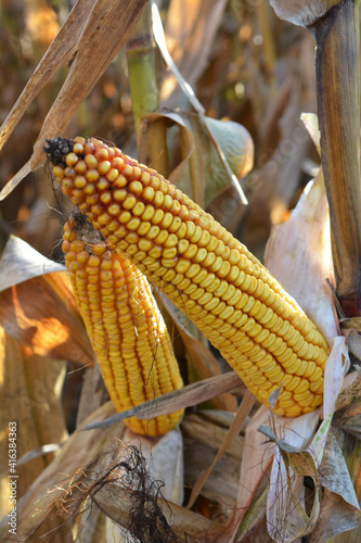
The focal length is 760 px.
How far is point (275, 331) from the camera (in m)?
0.400
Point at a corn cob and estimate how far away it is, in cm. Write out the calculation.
Pixel: (198, 272)
Endpoints: (53, 139), (322, 393)
Apparent size = √((322 - 53)² + (393 - 139)²) = 370 px
Real size ≈ 18.0 cm
Depth = focal length · real size / apparent size = 760 · 18.0 / 370 = 37.0 cm
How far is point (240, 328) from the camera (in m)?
0.390
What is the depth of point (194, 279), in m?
0.366
